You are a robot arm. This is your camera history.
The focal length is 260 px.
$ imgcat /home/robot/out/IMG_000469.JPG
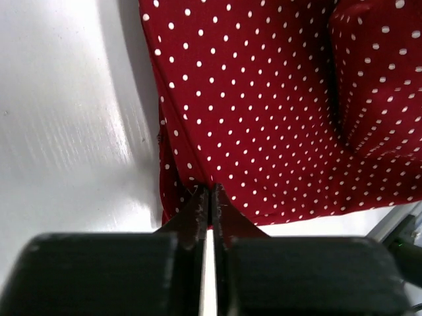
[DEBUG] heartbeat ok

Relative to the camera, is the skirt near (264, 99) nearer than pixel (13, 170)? No.
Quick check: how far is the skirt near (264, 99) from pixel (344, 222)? 236 mm.
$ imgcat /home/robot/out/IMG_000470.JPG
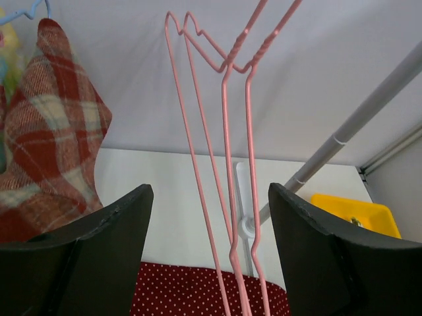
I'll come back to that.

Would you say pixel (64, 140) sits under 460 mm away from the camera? Yes.
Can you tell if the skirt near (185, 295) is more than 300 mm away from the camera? Yes.
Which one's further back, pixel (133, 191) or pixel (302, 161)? Pixel (302, 161).
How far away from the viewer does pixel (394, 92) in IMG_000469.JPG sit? 166 mm.
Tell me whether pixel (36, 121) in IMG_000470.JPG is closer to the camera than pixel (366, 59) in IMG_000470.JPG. Yes.
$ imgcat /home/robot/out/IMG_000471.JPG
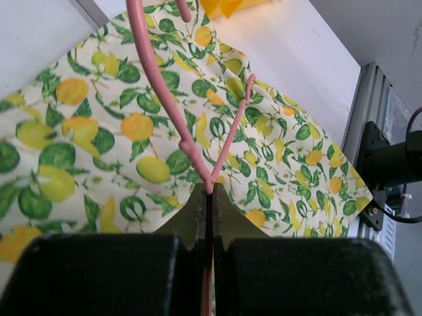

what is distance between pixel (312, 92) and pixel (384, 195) 203 mm.
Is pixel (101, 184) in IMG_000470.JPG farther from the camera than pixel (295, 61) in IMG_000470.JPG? Yes.
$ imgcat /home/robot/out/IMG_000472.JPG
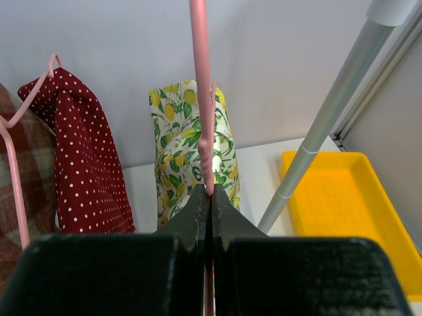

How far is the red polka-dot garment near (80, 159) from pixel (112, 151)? 87 mm.
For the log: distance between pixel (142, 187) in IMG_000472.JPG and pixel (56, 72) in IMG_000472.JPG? 382 mm.
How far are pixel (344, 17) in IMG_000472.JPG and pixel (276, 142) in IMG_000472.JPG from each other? 367 mm.
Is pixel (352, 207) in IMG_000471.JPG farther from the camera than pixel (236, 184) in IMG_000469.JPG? Yes.
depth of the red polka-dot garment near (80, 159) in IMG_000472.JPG 301 mm.
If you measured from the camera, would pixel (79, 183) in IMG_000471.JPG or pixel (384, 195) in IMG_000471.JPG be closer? Pixel (79, 183) in IMG_000471.JPG.
